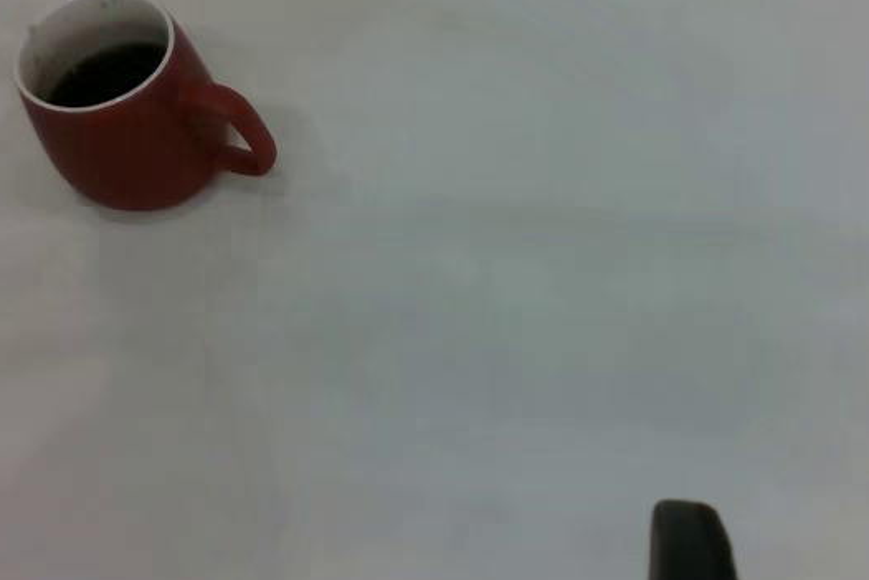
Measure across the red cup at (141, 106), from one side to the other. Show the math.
Actual size ≈ 10.2 cm
Edge pixels: (63, 178), (198, 55)
Size in pixels = √((198 − 63)² + (178 − 55)²) = 183 px
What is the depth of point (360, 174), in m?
0.58
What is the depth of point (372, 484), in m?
0.49
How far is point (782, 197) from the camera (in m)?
0.57
